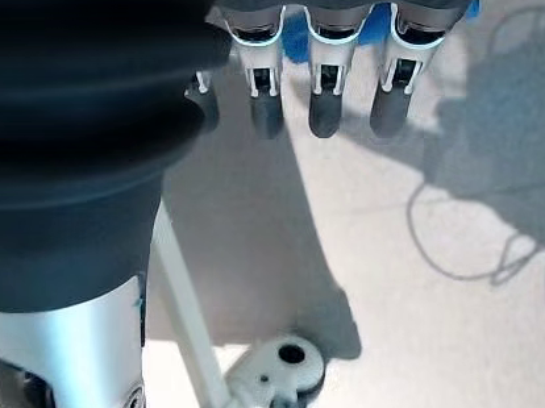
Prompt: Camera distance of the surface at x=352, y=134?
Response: Close to 49.8 centimetres.

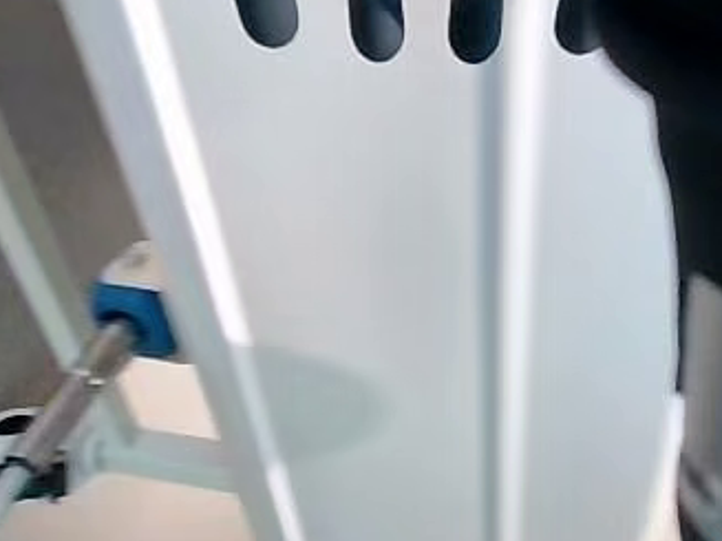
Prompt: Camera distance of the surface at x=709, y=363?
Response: Close to 7.0 centimetres.

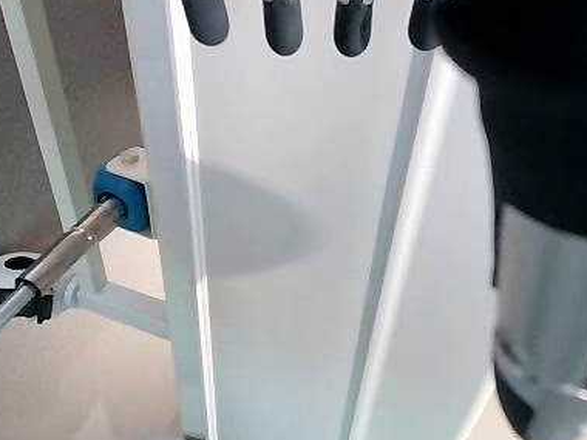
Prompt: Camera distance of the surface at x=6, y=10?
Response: Close to 44.1 centimetres.

